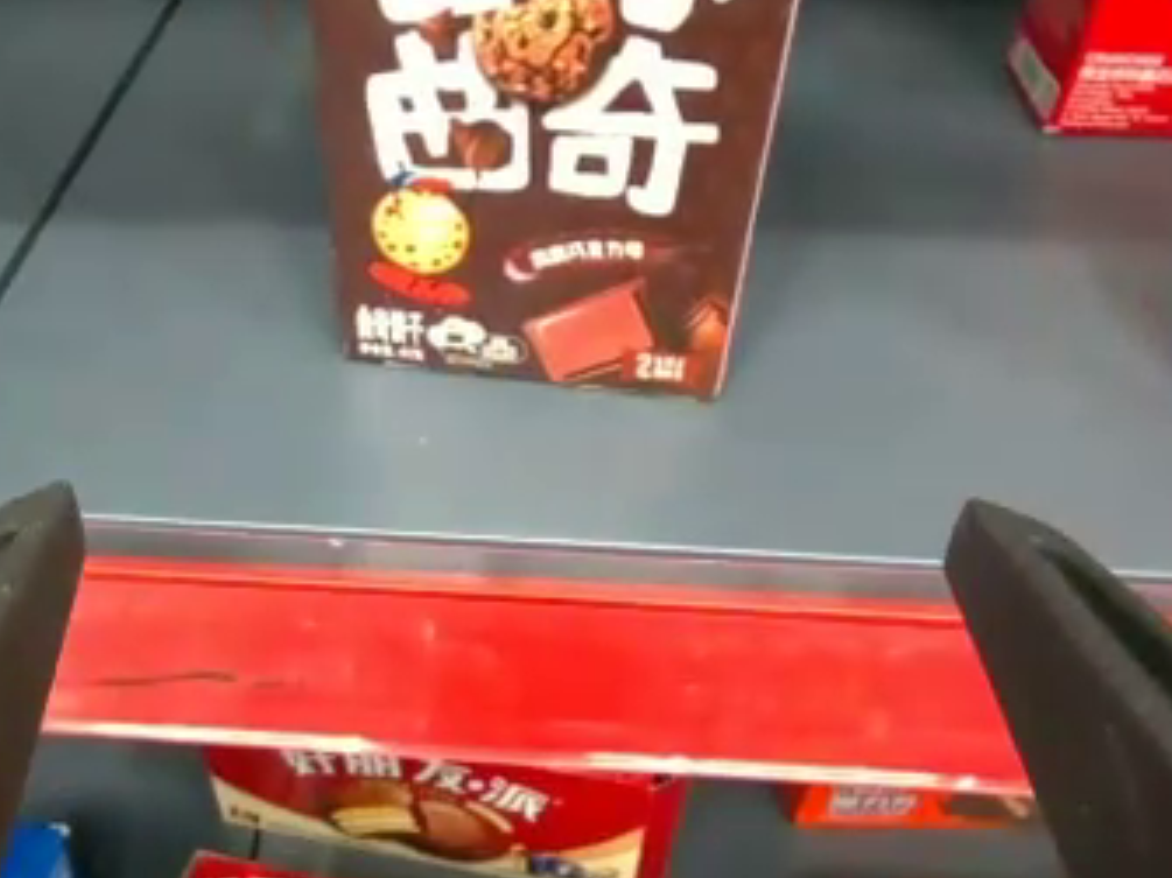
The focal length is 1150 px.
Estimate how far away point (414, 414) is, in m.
0.266
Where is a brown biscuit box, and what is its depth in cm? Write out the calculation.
Position in the image: (544, 61)
Endpoints: (330, 166), (760, 166)
Apparent span = 760 − 330 = 430 px
Physical span ≈ 9.1 cm
Depth = focal length × physical span / apparent span = 1150 × 9.1 / 430 = 24.3 cm
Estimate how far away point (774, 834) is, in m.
0.620
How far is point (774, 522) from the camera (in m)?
0.236
